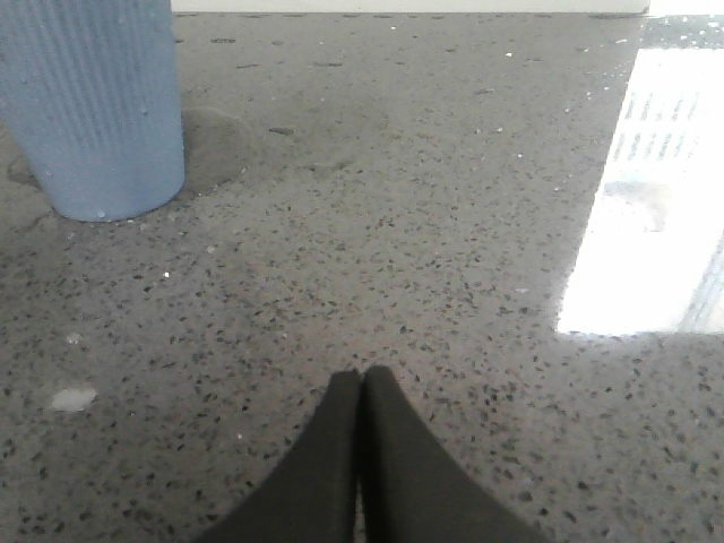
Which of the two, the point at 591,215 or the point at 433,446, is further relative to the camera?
the point at 591,215

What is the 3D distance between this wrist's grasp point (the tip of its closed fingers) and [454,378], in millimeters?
53

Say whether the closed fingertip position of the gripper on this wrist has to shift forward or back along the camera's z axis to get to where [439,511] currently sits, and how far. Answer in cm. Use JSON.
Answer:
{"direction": "back", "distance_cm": 5.1}

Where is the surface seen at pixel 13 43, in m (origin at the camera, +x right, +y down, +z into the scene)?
(-0.112, -0.069, 0.177)

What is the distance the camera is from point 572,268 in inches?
8.10

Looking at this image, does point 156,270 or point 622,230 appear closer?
point 156,270

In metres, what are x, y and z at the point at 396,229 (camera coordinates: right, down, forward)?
(0.012, -0.013, 0.226)

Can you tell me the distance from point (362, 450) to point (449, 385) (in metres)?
0.07

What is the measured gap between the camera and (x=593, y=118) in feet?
1.04

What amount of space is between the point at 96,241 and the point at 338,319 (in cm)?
10.6

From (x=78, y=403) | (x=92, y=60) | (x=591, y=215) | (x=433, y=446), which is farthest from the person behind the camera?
(x=591, y=215)

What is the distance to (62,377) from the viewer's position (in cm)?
16.4

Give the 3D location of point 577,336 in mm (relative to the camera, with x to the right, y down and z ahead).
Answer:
(67, 25, 178)

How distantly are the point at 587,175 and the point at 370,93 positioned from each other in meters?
0.15

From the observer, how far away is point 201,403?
0.16 meters

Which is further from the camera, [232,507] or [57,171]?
[57,171]

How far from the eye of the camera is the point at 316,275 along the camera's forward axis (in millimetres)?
202

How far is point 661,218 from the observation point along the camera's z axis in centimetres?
23.3

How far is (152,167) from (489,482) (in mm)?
172

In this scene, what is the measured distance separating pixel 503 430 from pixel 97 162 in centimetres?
17.2

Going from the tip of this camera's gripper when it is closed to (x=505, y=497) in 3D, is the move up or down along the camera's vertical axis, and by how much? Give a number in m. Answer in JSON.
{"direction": "down", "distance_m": 0.026}

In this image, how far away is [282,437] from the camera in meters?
0.15

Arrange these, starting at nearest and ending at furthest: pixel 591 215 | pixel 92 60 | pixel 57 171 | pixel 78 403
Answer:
pixel 78 403 < pixel 92 60 < pixel 57 171 < pixel 591 215

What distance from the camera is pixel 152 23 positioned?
7.74 inches

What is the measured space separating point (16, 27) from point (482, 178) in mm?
187

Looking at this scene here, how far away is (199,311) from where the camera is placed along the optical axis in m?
0.19

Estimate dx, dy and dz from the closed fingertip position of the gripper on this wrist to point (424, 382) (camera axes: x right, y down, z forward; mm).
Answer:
(16, 4, 45)
